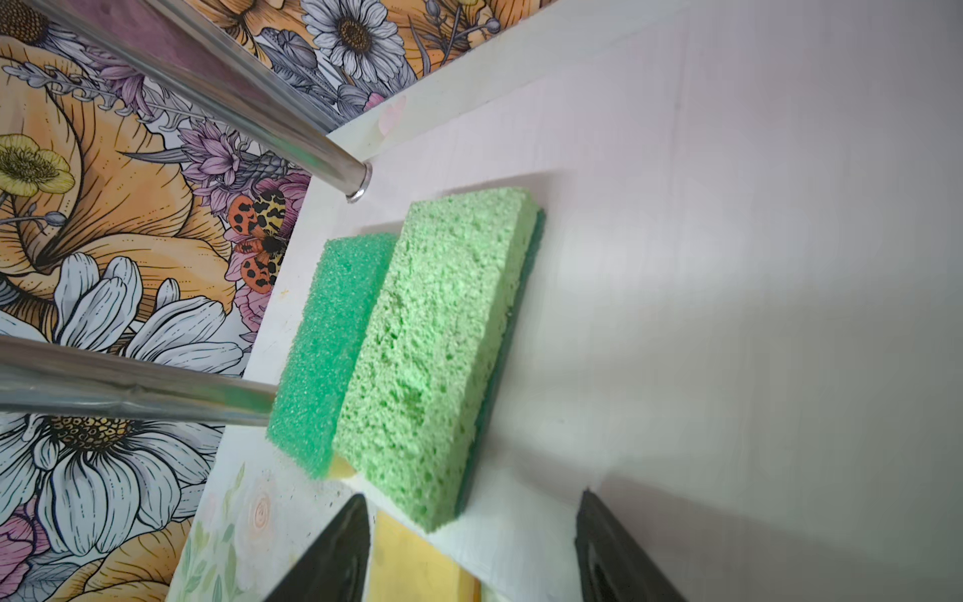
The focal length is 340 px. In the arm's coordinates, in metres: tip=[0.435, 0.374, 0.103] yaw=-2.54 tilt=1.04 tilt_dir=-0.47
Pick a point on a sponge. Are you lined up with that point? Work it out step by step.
Sponge: pixel (439, 316)
Where the gripper would land if lowered straight down: (513, 505)
Gap right in the picture ≈ -0.019 m
Gap up in the picture ≈ 0.063 m
Picture right, in the arm's axes = (cos(yaw), sin(yaw)) = (cos(-2.54), sin(-2.54)) = (-0.824, -0.566)
Picture up, in the arm's axes = (-sin(yaw), cos(yaw)) = (0.566, -0.824)
Move = gap right · picture right + gap up · picture up = -0.019 · (-0.824, -0.566) + 0.063 · (0.566, -0.824) = (0.051, -0.041) m
New position = tip + move = (0.435, 0.374) + (0.051, -0.041) = (0.486, 0.333) m
Distance to move = √(0.051² + (-0.041)²) = 0.065 m
Lined up (within 0.02 m)? 0.065 ≥ 0.02, so no
